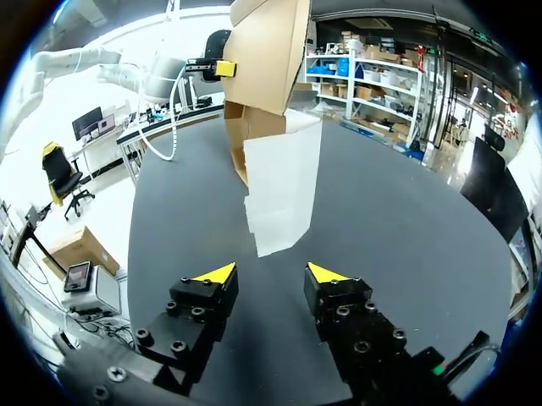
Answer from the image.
Prompt: What depth does the camera see the box at <267, 51> at? Answer in cm. Roughly is fine.
Response: 12cm.

Prompt: distance the box at <267, 51> and the spot at <172, 116>
Answer in cm. Roughly is fine.
Response: 31cm.

Prompt: Measure the straight-line distance from the spot at <351, 218> to the spot at <328, 219>. Answer in cm. Roughly is fine.
Response: 3cm.

Prompt: Give the 3D distance separating the spot at <201, 234> and the spot at <323, 59>. Answer in cm. Roughly is fine.
Response: 376cm.

Prompt: Tell me the distance from the viewpoint to the spot at <328, 219>. Answer in cm. Roughly is fine.
Response: 24cm.

Prompt: What's the distance to the spot at <172, 116> from the camera position? Answer in cm. Roughly is fine.
Response: 33cm.

Prompt: Distance between the spot at <150, 139> and the spot at <383, 214> please
Answer in cm. Roughly is fine.
Response: 162cm.

Prompt: which is deeper the spot at <150, 139> or the spot at <383, 214>
Response: The spot at <150, 139>.

